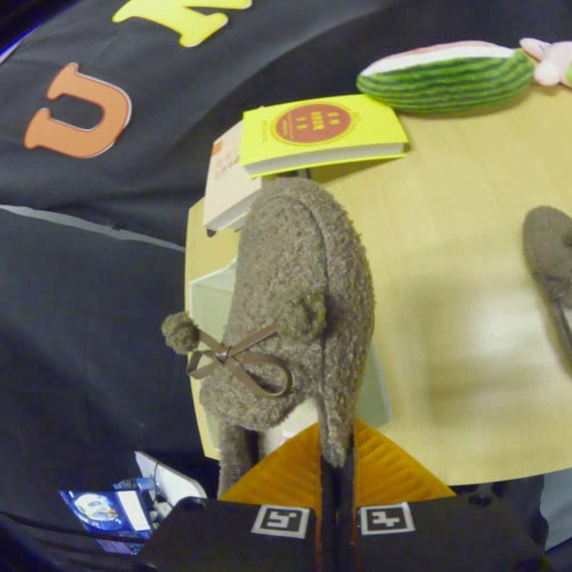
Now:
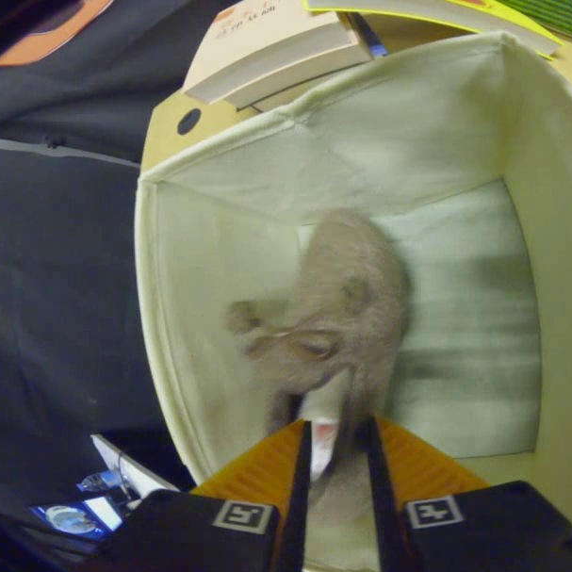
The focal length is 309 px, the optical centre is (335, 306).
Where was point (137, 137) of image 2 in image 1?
[181, 229]
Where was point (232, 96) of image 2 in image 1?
[229, 226]
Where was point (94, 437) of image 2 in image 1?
[137, 453]
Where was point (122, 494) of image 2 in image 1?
[151, 499]
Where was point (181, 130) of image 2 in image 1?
[207, 235]
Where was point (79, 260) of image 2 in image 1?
[138, 316]
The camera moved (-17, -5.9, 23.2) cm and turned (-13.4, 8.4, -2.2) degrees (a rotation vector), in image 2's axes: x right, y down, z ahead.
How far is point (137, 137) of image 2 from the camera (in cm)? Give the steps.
Match in image 1: (181, 229)
Lens distortion: too large to triangulate
Depth by eye ≈ 56.8 cm
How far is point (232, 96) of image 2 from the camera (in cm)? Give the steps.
Match in image 1: (229, 226)
Lens distortion: too large to triangulate
Depth by eye ≈ 23.5 cm
